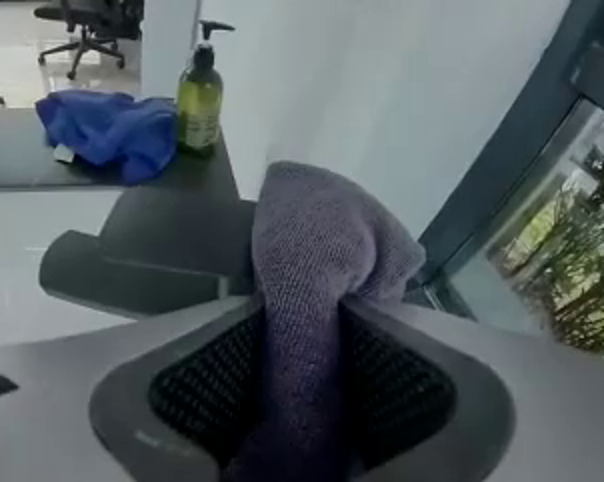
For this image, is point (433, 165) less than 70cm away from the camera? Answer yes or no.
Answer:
yes
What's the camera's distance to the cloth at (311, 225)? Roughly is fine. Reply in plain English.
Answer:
The camera is 11cm from the cloth at (311, 225).
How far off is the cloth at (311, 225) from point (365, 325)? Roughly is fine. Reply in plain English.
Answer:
About 4cm apart.
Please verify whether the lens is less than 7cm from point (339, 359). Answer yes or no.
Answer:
no
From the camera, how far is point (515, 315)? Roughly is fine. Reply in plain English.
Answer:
Looks like 75cm.
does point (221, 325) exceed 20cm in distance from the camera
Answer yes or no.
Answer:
no
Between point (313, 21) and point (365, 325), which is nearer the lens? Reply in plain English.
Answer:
The closer one is point (365, 325).
